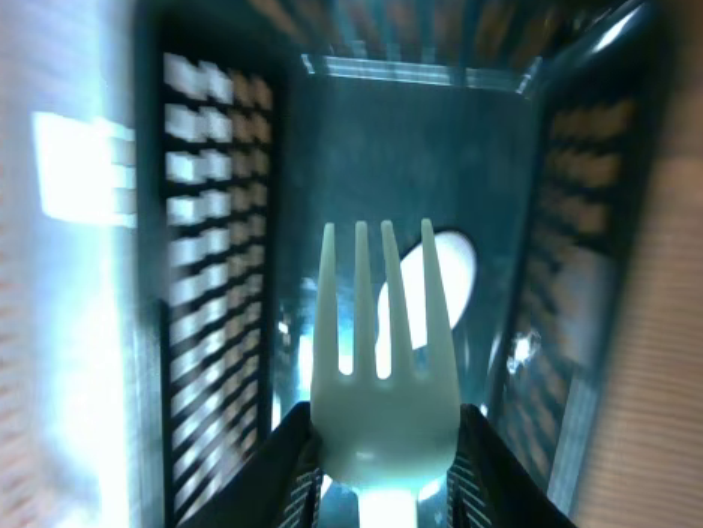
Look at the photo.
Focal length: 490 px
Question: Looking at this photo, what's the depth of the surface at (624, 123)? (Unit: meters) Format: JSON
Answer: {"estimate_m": 0.180}

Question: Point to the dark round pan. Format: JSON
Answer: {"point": null}

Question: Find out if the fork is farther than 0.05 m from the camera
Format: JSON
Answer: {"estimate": true}

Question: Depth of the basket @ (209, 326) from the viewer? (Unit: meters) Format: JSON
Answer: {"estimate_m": 0.170}

